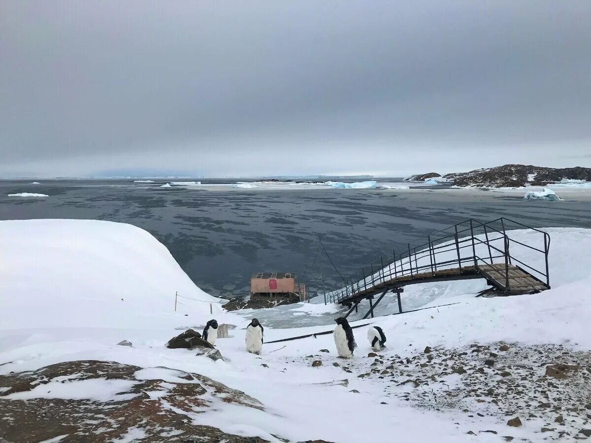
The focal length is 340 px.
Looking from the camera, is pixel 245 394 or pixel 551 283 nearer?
pixel 245 394

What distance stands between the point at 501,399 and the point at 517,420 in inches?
29.8

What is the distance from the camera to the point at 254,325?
9.14 metres

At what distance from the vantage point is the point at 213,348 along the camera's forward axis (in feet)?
25.9

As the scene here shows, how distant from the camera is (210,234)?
137 feet

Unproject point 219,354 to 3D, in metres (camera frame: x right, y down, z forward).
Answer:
(-1.66, 2.92, 7.56)

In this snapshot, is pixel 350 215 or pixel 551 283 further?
pixel 350 215

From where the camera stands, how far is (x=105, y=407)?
3.82m

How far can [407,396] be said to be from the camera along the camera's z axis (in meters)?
5.67

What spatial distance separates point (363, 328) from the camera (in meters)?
10.8

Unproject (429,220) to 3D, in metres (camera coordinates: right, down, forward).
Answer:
(18.47, -0.17, 47.41)

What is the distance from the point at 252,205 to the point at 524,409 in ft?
230

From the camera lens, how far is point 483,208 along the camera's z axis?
56.3 meters

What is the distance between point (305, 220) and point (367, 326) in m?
41.5

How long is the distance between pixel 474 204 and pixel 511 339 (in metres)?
63.9

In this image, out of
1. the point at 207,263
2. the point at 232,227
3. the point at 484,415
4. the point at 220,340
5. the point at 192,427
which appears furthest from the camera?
the point at 232,227

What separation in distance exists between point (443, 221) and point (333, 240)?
16.7 meters

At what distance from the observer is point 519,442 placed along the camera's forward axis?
3957 mm

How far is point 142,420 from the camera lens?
11.4ft

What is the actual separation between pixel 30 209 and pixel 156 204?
21.5 metres

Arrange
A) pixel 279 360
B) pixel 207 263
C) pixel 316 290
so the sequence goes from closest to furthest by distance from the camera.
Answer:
pixel 279 360 < pixel 316 290 < pixel 207 263

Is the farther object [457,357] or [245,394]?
[457,357]

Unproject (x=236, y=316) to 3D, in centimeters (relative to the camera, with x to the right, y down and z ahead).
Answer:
(-286, 459, 1658)
